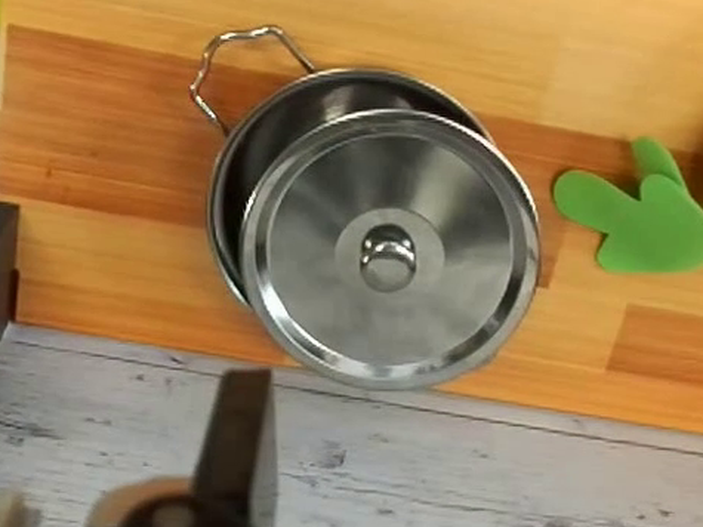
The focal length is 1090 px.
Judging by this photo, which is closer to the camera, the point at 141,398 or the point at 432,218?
the point at 432,218

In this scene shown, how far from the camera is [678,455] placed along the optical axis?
40.3cm

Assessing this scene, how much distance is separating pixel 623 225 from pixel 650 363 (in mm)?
64

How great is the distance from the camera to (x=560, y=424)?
0.409 metres

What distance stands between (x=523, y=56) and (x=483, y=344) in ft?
0.314

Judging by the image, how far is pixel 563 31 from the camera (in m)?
0.354

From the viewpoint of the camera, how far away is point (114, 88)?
1.191 feet

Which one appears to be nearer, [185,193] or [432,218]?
[432,218]

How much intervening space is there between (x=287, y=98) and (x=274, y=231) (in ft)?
0.136

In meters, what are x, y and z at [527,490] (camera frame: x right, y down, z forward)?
(0.060, 0.078, 0.369)

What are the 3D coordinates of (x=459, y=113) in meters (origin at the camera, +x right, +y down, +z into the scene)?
(0.034, -0.047, 0.340)

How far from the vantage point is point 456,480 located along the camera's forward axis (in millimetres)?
365

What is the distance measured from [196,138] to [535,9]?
0.120 meters

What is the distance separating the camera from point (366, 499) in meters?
0.346

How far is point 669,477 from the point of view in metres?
0.390

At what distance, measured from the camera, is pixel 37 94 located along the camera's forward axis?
36.5 centimetres
